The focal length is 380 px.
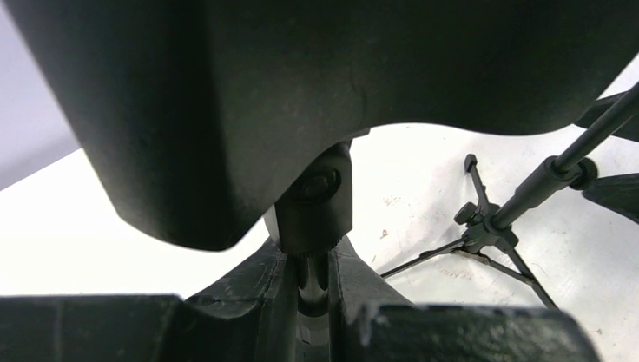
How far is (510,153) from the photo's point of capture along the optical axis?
42.7 cm

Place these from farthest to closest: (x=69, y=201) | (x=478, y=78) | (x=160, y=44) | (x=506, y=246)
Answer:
(x=69, y=201), (x=506, y=246), (x=478, y=78), (x=160, y=44)

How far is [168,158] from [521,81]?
6.0 cm

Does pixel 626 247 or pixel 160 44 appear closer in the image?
pixel 160 44

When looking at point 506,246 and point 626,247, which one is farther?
point 626,247

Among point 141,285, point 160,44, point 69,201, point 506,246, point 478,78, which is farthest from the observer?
point 69,201

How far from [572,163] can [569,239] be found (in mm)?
207

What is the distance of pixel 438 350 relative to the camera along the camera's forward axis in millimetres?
30

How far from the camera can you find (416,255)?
36.1cm

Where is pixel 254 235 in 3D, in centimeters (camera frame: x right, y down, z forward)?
(-6.3, 5.3, 36.5)

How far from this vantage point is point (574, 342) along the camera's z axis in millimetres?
31

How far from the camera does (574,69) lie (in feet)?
0.214

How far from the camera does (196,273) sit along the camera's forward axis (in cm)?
34.3

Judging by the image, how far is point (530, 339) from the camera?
1.19 inches

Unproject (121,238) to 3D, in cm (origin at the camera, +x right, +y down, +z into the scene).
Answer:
(-18.7, 5.4, 35.6)

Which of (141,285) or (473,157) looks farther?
(473,157)

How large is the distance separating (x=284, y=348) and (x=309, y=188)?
3.4 cm

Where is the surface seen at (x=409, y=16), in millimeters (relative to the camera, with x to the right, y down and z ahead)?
(14, -25, 57)

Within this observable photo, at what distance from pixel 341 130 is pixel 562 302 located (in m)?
0.375

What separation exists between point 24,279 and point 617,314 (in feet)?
1.776

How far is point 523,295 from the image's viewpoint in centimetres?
34.5

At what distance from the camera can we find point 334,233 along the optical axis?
97 mm

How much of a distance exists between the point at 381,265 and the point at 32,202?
346mm
